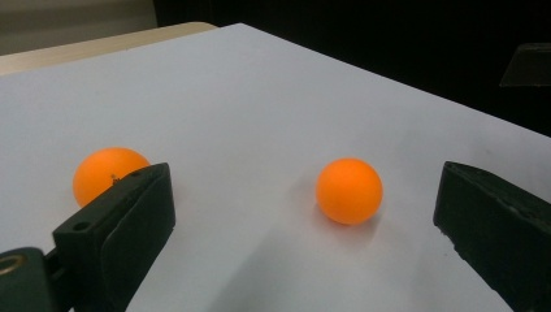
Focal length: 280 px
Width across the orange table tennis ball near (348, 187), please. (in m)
0.038 meters
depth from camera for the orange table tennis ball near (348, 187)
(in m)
0.157 meters
